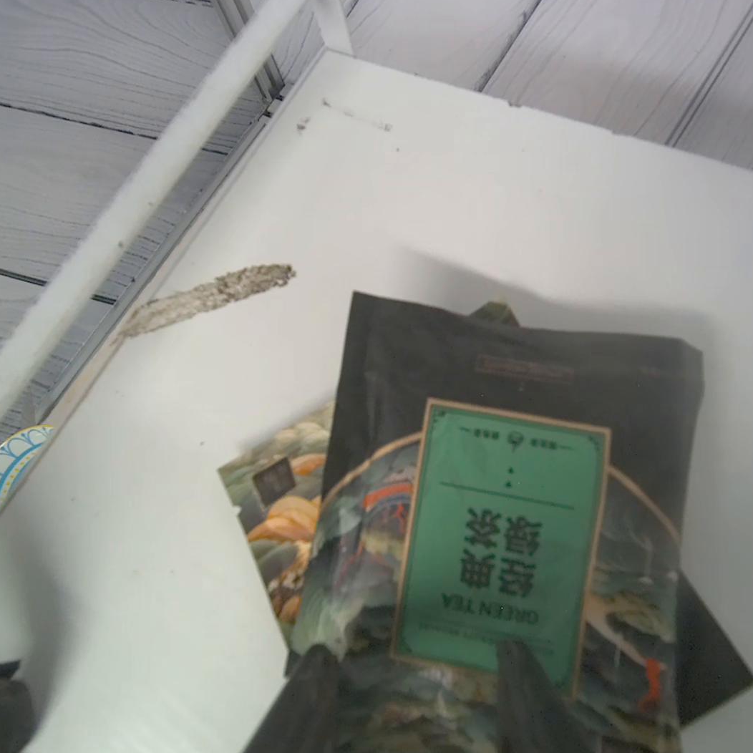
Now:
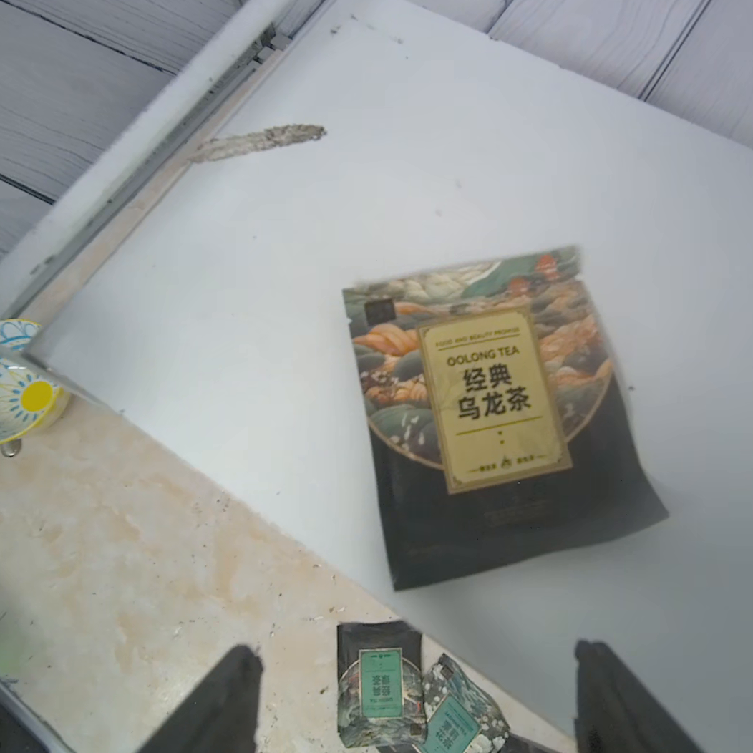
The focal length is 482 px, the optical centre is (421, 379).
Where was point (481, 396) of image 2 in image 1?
hidden
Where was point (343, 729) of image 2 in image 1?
out of view
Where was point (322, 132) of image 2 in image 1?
[289, 272]
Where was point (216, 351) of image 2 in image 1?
[151, 635]
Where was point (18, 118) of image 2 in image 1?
[31, 217]
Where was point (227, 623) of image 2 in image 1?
hidden
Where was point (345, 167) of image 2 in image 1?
[321, 323]
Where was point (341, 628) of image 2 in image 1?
hidden
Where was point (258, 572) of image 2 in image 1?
hidden
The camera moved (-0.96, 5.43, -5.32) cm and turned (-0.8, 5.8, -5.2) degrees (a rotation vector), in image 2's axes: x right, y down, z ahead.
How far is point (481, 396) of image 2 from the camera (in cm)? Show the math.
Match in image 1: hidden, so can't triangulate
Depth ~ 15.1 cm
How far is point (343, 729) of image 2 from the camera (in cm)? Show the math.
Match in image 1: out of view, so can't triangulate
Depth ~ 40.9 cm
